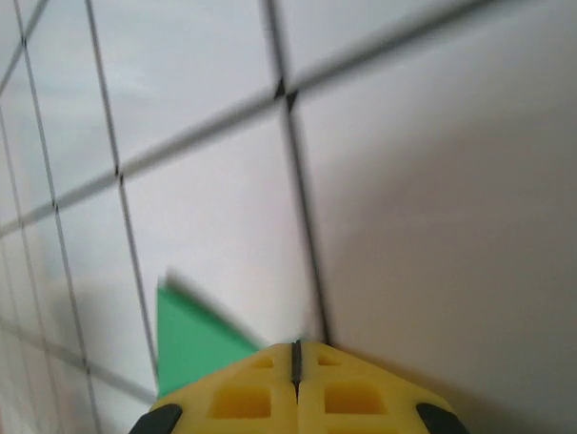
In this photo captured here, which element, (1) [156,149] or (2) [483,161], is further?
(1) [156,149]

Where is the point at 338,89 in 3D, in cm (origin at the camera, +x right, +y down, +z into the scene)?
(1.1, -2.7, 8.0)

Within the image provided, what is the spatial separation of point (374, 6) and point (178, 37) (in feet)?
0.227

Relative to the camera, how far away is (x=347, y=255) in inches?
3.28

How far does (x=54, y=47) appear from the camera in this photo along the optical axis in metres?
0.192

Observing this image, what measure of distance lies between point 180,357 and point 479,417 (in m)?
0.105

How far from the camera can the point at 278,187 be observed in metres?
0.095

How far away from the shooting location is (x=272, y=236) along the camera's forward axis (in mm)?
99

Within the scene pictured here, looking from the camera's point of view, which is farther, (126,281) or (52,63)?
(52,63)

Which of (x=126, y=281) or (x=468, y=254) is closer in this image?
(x=468, y=254)

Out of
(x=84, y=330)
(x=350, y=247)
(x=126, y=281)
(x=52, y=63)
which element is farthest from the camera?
(x=84, y=330)

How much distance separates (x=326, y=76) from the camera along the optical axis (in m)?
0.081

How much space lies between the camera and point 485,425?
0.067 metres

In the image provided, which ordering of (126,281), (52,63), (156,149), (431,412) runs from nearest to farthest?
1. (431,412)
2. (156,149)
3. (126,281)
4. (52,63)

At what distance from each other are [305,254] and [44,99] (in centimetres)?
20.5

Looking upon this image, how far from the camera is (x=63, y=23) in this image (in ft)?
0.589

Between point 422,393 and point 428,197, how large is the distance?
0.114ft

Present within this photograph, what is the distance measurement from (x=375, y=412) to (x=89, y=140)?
0.171m

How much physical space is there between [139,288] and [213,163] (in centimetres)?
7.8

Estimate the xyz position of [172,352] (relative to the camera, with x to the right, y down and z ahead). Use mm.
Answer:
(-44, 52, 143)

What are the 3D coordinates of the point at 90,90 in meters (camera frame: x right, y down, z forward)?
(-0.088, -0.056, 0.168)

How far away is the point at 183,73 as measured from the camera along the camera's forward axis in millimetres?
117

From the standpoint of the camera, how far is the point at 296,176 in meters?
0.091
